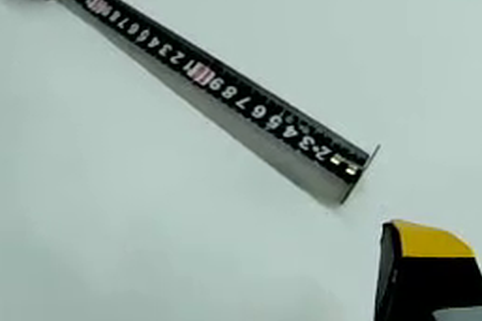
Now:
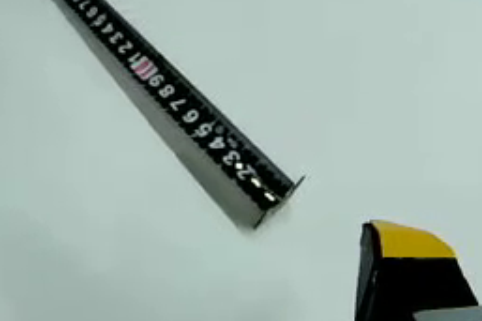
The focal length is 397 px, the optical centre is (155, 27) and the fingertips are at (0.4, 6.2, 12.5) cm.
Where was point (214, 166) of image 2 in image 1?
[293, 152]
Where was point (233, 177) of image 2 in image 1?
[314, 159]
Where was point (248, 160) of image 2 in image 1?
[322, 142]
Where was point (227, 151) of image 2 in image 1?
[301, 137]
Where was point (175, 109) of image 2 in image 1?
[242, 108]
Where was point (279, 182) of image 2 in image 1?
[355, 156]
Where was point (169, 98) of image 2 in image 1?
[234, 98]
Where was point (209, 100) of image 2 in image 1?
[272, 94]
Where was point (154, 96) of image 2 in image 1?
[219, 99]
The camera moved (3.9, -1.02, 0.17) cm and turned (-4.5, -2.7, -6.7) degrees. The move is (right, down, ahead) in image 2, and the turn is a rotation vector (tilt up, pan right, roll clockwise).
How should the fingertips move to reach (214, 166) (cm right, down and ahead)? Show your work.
Same point in image 1: (293, 152)
Lens distortion: too large to triangulate
Estimated depth ≈ 17.2 cm
Right of the camera ≈ 2.7 cm
Down from the camera ≈ 6.3 cm
Offset = (right, down, depth) − fingertips = (2.7, 6.3, 17.2) − (0.4, 6.2, 12.5) = (2.3, 0.1, 4.7) cm
Between the fingers? no
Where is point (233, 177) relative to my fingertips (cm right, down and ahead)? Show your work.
Same point in image 1: (314, 159)
Lens distortion: too large to triangulate
Estimated depth ≈ 16.6 cm
Right of the camera ≈ 3.5 cm
Down from the camera ≈ 6.7 cm
Offset = (right, down, depth) − fingertips = (3.5, 6.7, 16.6) − (0.4, 6.2, 12.5) = (3.1, 0.5, 4.1) cm
Between the fingers? no
